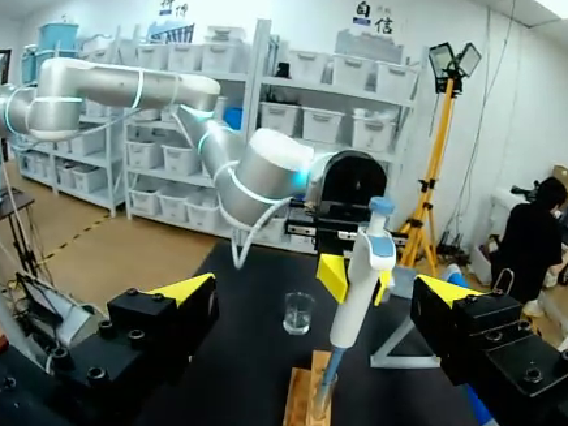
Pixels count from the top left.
lens-to-spot at (111, 85) distance:
48 centimeters
lens-to-pipette located at (356, 282) distance:
20 centimeters
lens-to-spot at (477, 136) distance:
207 centimeters
lens-to-spot at (334, 228) distance:
28 centimeters
lens-to-spot at (166, 190) distance:
233 centimeters
lens-to-spot at (93, 261) distance:
175 centimeters
